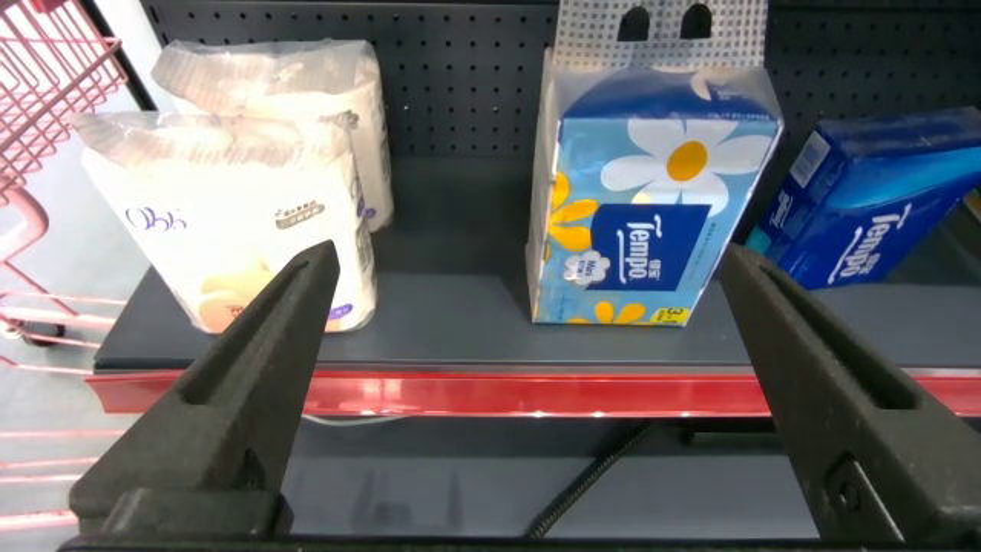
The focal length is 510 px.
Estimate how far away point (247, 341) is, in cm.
9.2
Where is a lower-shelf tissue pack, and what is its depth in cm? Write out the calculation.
Pixel: (230, 190)
Endpoints: (123, 223), (363, 220)
Size in the image = sqrt((363 - 123)^2 + (223 - 220)^2) = 240 px
Physical size ≈ 15.6 cm
Distance = focal length * physical size / size in the image = 510 * 15.6 / 240 = 33.1 cm
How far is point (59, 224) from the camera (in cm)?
116.7
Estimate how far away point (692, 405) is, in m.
0.42
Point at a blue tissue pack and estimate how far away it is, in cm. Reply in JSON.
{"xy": [886, 169], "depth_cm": 35.6}
